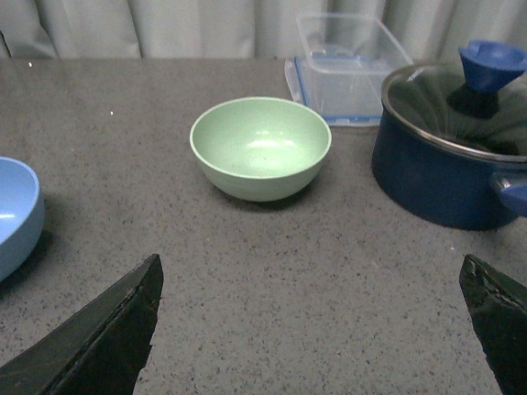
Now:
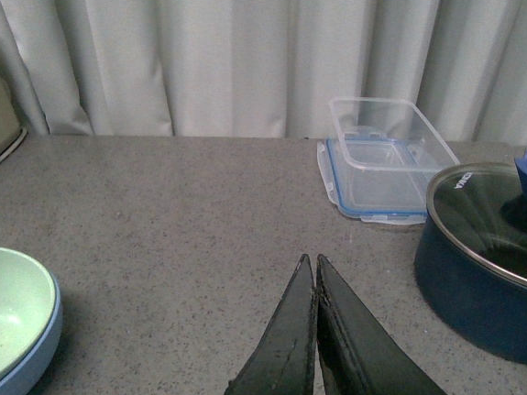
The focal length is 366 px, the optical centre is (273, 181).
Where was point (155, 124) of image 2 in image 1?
[121, 45]
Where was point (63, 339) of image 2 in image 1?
[50, 227]
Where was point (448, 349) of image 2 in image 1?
[397, 221]
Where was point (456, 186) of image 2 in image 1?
[408, 79]
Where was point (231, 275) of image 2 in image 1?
[204, 172]
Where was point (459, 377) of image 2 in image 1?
[405, 240]
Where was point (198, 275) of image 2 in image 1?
[173, 173]
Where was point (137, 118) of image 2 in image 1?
[103, 38]
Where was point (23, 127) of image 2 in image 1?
out of view
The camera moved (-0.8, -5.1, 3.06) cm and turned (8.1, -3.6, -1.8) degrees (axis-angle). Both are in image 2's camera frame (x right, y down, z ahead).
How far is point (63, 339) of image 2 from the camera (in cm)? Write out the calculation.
Same point in image 1: (50, 227)
Lens distortion: small
Corrected for the turn = (50, 227) rotated by (-8.1, 3.6, 1.8) degrees = (73, 272)
Disparity in y = 272 − 339 = -67 px
Pixels from centre = 272 − 181 = 91 px
Depth = (focal length × move down − pixels from centre × move ahead) / disparity = (366 × (-5.1) − 91 × 3.06) / (-67) = (-1866.6 − 278.46) / (-67) = -2145.06 / (-67) = 32.0 cm
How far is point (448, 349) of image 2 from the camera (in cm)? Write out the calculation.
Same point in image 1: (397, 221)
Lens distortion: small
Corrected for the turn = (397, 221) rotated by (-8.1, 3.6, 1.8) degrees = (425, 281)
Disparity in y = 281 − 349 = -68 px
Pixels from centre = 281 − 181 = 100 px
Depth = (focal length × move down − pixels from centre × move ahead) / disparity = (366 × (-5.1) − 100 × 3.06) / (-68) = (-1866.6 − 306) / (-68) = -2172.6 / (-68) = 31.9 cm
